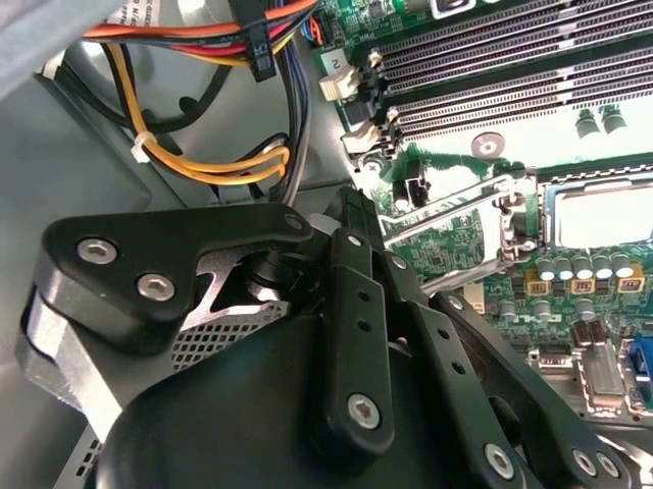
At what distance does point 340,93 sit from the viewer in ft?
0.40

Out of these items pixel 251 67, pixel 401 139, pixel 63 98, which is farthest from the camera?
pixel 63 98

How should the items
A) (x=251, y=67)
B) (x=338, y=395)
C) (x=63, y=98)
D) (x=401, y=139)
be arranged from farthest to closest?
(x=63, y=98), (x=401, y=139), (x=251, y=67), (x=338, y=395)

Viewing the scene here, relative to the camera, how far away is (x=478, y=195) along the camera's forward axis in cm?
16.2

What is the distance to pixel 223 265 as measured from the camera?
0.10 metres

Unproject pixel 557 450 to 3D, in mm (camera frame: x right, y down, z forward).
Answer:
(46, 42, 79)

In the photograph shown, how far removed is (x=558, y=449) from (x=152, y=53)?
7.13 inches

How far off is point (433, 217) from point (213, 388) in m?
0.13

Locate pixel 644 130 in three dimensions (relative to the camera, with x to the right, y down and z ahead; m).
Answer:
(0.105, -0.037, 0.132)

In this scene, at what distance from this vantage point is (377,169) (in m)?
0.16

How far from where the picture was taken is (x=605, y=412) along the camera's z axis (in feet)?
0.70

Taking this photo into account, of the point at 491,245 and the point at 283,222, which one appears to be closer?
the point at 283,222

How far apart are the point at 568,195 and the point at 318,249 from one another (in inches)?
3.90

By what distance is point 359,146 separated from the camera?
135 millimetres

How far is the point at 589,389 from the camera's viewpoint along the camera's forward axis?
0.699ft

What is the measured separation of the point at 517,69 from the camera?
0.12m

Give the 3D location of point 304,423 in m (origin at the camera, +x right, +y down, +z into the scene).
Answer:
(-0.003, 0.029, 0.065)

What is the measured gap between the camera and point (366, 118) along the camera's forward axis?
0.412ft

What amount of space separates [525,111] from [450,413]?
101 mm

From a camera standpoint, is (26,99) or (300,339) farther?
(26,99)

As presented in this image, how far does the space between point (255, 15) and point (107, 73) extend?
11.2cm

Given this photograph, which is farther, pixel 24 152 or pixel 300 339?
pixel 24 152

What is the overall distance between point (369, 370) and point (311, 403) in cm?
1.3
